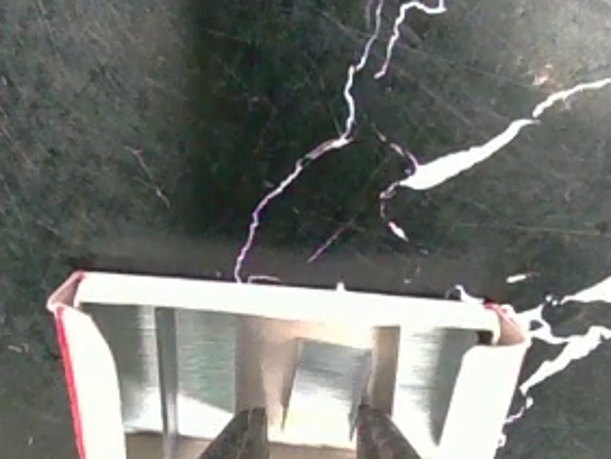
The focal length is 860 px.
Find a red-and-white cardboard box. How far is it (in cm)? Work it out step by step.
Pixel: (166, 353)
Opposite edges: (65, 377), (507, 408)
Size in pixels = √((507 - 65)² + (408 - 377)²) = 443 px
Real size ≈ 7.5 cm
Depth = focal length · real size / size in pixels = 860 · 7.5 / 443 = 14.6 cm
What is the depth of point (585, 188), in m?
0.126
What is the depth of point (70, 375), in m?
0.142
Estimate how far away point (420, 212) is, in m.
0.130
